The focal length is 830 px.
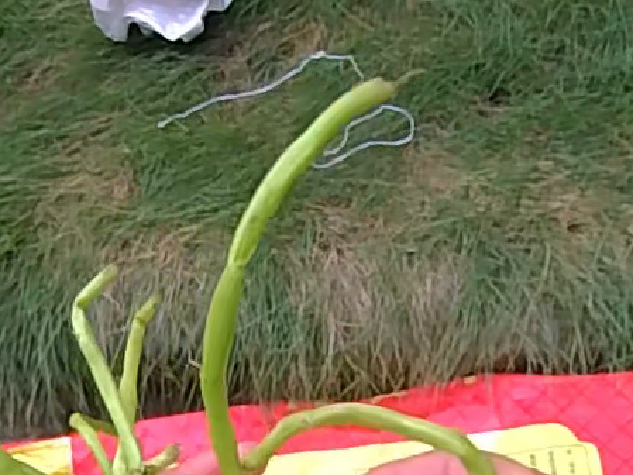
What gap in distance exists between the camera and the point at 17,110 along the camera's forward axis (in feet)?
3.13

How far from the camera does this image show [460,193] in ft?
2.59

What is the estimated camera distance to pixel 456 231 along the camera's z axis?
0.74 metres

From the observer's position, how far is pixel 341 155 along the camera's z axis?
824mm

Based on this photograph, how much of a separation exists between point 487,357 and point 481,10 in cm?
43.5

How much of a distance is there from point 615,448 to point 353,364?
0.24m

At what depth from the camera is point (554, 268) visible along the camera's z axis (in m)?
0.71

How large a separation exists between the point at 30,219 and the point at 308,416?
0.57m

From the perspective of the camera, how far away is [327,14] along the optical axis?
38.22 inches

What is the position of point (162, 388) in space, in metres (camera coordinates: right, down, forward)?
(-0.142, 0.137, 0.750)

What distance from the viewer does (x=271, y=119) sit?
0.90 metres

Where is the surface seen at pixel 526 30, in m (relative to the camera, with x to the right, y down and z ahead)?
(0.231, -0.230, 0.934)

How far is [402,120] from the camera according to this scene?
857 millimetres

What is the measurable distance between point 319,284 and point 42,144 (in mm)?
386

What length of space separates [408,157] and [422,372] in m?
0.24

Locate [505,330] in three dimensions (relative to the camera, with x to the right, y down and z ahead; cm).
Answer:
(15.8, 7.8, 71.0)

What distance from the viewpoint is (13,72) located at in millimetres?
963
